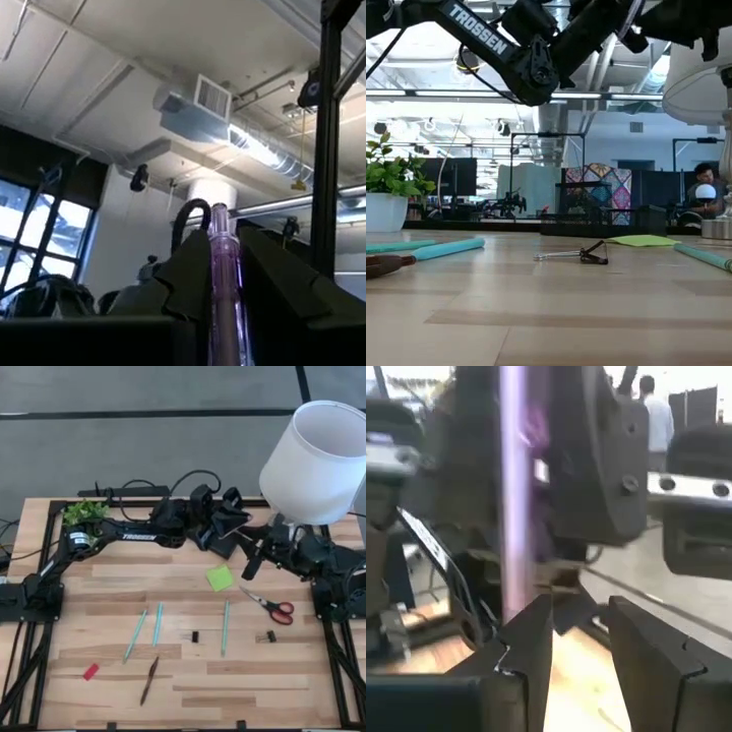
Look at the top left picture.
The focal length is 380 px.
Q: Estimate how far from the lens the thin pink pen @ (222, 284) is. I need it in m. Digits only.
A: 0.09
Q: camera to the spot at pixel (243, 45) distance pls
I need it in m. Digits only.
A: 2.79
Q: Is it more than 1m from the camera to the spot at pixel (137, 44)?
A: Yes.
